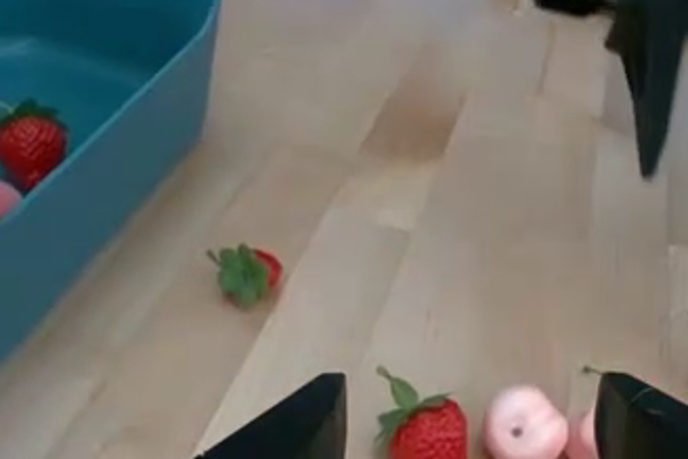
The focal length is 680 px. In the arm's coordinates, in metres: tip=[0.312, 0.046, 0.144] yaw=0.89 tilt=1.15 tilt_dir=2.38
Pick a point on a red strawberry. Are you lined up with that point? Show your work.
Red strawberry: pixel (248, 265)
Going straight down, the gripper lands: below the picture
Offset right in the picture: about -0.054 m
Offset up in the picture: about 0.161 m
Picture right, in the arm's axes = (cos(yaw), sin(yaw)) = (cos(0.89), sin(0.89)) = (0.629, 0.777)
Picture up, in the arm's axes = (-sin(yaw), cos(yaw)) = (-0.777, 0.629)
Move = offset right * picture right + offset up * picture up = -0.054 * (0.629, 0.777) + 0.161 * (-0.777, 0.629) = (-0.159, 0.059) m
Goal = tip + move = (0.312, 0.046) + (-0.159, 0.059) = (0.153, 0.105) m
Distance to move = sqrt((-0.159)^2 + 0.059^2) = 0.170 m
Lined up (within 0.02 m)? 0.170 >= 0.02, so no
